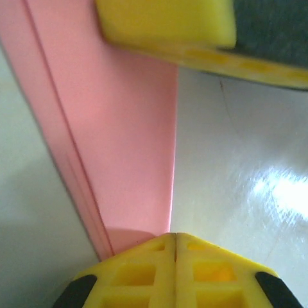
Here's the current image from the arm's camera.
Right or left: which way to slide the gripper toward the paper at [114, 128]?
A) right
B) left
B) left

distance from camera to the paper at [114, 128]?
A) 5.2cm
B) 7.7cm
B) 7.7cm

